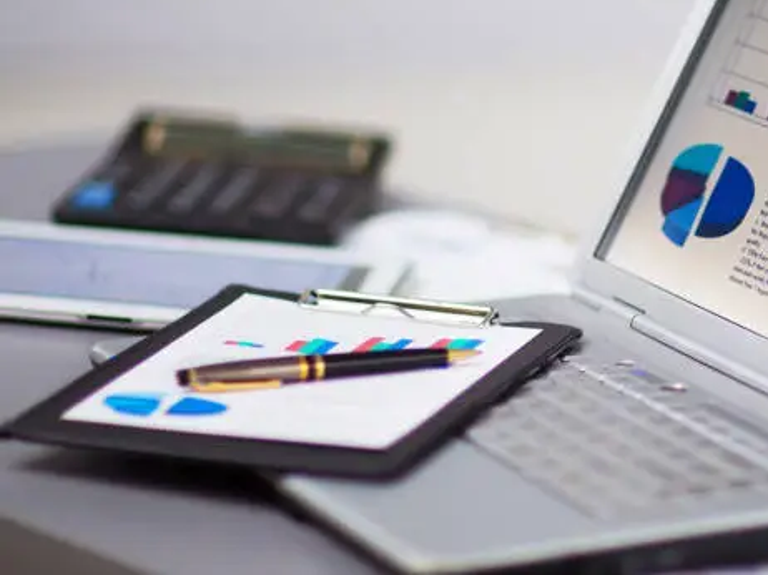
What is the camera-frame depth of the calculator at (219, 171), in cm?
156.9
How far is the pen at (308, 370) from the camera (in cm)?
114.9
